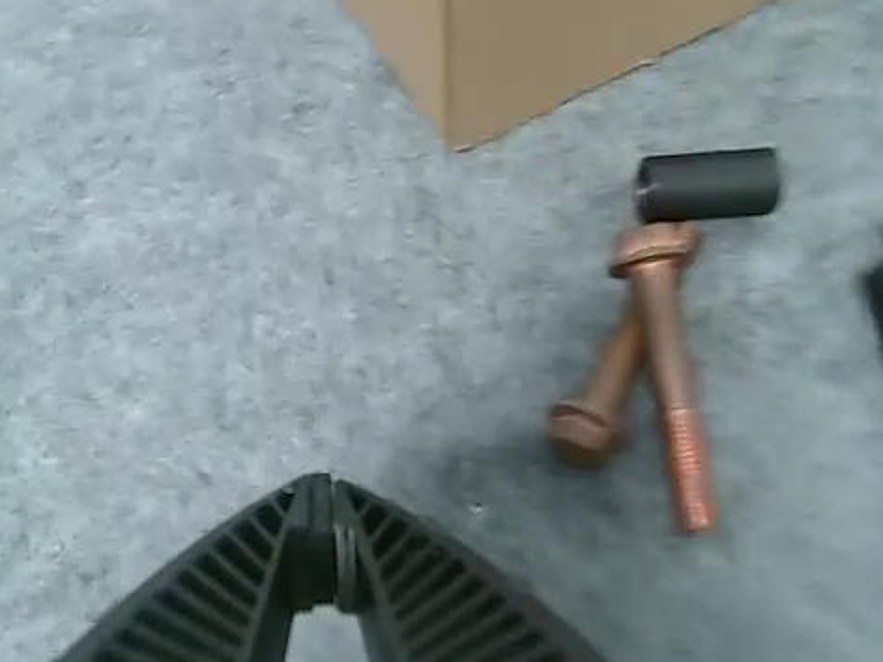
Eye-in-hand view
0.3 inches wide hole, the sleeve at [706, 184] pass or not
No
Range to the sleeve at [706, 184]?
Depth: 8.8 inches.
